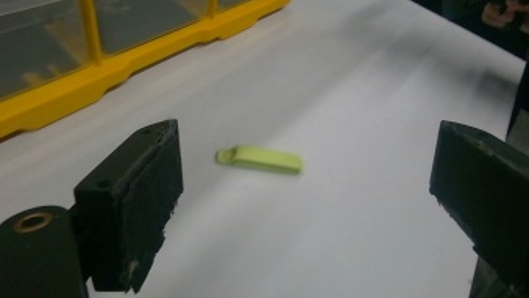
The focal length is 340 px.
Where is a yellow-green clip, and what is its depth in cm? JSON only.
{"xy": [247, 156], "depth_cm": 26.0}
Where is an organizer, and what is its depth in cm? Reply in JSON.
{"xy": [78, 5], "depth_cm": 22.2}
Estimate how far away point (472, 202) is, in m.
0.083
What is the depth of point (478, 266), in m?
0.263
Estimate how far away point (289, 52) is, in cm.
37.7
